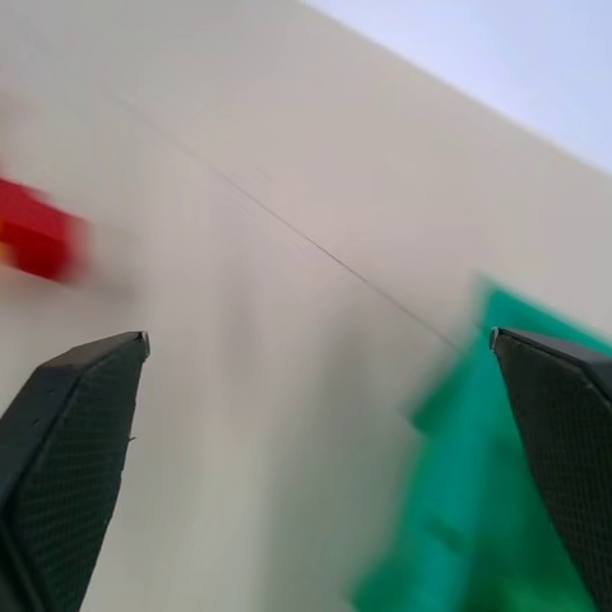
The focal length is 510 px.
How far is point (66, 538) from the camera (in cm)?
6.5
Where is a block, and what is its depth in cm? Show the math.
Pixel: (38, 235)
Endpoints: (18, 268), (42, 195)
Span in the image = √((42 - 18)² + (268 - 195)²) = 77 px
Actual span ≈ 3.6 cm
Depth = focal length · actual span / span in the image = 510 · 3.6 / 77 = 23.8 cm
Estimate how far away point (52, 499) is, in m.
0.062
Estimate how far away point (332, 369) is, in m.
0.255
